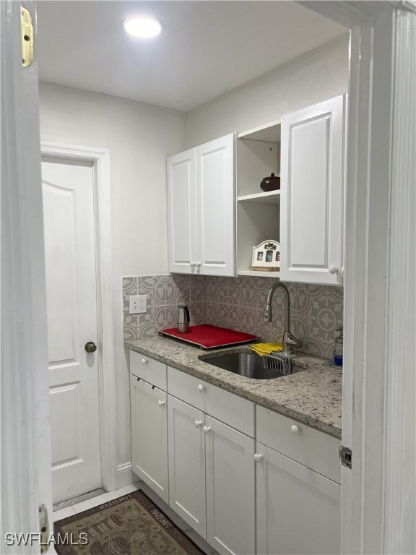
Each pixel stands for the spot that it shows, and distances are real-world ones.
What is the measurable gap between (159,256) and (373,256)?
1949 millimetres

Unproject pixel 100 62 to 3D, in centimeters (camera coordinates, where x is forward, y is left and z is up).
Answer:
(207, 55, 110)

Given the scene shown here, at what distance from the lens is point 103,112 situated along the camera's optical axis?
251 centimetres

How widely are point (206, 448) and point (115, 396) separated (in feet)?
2.92

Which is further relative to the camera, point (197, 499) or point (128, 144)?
point (128, 144)

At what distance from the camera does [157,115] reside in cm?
273

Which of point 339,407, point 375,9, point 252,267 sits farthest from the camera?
point 252,267

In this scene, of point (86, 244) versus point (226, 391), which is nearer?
point (226, 391)

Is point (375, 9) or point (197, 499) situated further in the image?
point (197, 499)

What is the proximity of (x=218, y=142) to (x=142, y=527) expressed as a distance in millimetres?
2171

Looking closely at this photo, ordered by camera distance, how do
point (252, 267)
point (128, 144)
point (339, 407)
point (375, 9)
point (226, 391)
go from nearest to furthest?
point (375, 9) < point (339, 407) < point (226, 391) < point (252, 267) < point (128, 144)

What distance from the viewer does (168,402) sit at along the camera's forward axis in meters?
2.26

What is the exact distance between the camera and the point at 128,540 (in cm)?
213

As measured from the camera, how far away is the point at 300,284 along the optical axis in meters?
2.19

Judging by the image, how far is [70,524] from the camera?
227 cm

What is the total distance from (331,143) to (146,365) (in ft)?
5.26

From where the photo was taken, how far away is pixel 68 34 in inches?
70.6

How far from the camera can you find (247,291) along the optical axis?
2.59 metres

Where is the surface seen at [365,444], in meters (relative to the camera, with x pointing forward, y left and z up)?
(1.02, -0.40, -0.42)

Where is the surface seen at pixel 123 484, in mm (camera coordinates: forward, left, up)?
(2650, 555, -1353)

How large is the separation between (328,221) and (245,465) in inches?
42.8

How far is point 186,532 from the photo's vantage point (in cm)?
220

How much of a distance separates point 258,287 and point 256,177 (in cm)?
67
